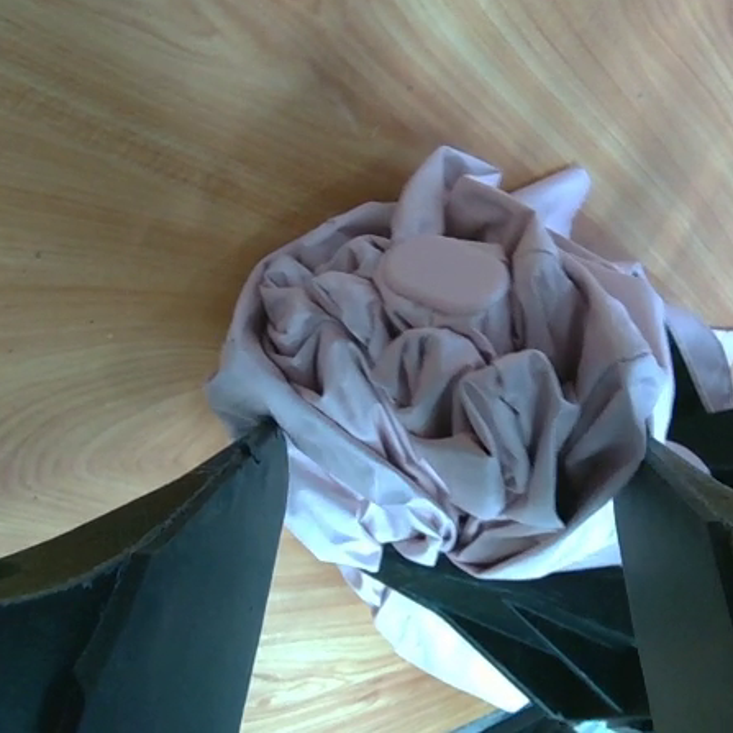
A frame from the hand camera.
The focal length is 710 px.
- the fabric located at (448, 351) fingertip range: 0.028 meters
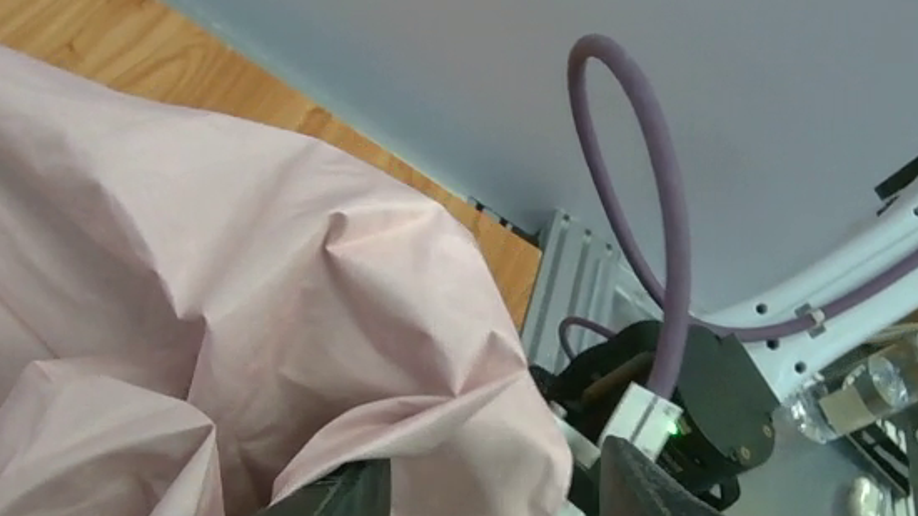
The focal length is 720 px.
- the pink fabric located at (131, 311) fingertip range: 0.087 meters
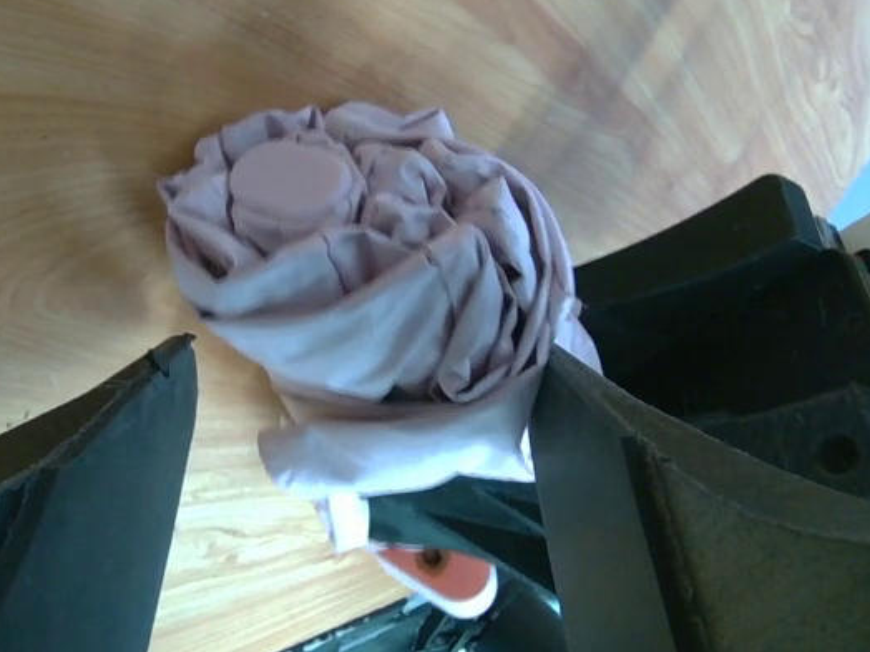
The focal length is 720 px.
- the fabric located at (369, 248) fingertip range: 0.032 meters
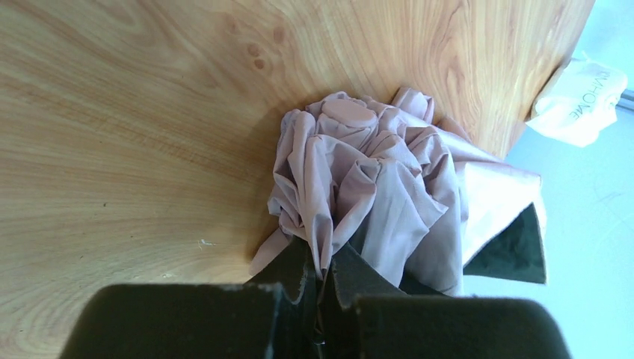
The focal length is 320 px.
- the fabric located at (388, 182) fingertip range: 0.040 meters
